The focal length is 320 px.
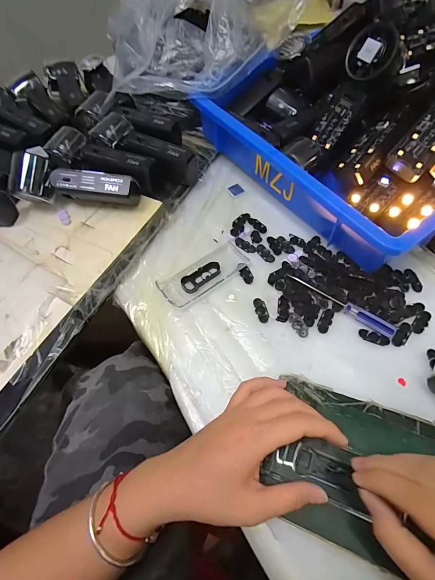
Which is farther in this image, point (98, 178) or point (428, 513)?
point (98, 178)

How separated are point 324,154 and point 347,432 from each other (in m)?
0.34

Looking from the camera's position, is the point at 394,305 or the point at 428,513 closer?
the point at 428,513

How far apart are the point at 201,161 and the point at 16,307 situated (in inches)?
12.66

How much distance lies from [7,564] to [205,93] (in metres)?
0.54

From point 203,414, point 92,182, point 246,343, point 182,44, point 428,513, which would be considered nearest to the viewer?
point 428,513

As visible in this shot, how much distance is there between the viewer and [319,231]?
15.94 inches

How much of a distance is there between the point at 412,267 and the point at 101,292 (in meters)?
0.36

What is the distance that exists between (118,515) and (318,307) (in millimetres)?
259

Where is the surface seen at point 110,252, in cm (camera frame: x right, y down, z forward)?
(-13.3, -4.6, 39.8)

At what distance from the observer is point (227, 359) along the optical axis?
32.7 centimetres

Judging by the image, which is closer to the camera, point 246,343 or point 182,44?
point 246,343

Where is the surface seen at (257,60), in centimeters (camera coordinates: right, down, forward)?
(5.5, -31.4, 43.9)

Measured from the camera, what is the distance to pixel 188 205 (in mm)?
445

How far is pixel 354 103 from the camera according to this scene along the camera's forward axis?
403mm

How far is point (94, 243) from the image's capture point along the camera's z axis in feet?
1.34

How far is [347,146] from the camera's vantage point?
0.41 metres

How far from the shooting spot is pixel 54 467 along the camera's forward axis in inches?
12.57

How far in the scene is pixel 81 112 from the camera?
1.633 feet

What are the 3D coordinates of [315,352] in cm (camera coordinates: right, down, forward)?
(10.0, 6.3, 32.6)

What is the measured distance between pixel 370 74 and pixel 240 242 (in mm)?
243

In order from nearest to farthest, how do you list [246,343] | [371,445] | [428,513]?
1. [428,513]
2. [371,445]
3. [246,343]

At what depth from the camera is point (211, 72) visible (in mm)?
429
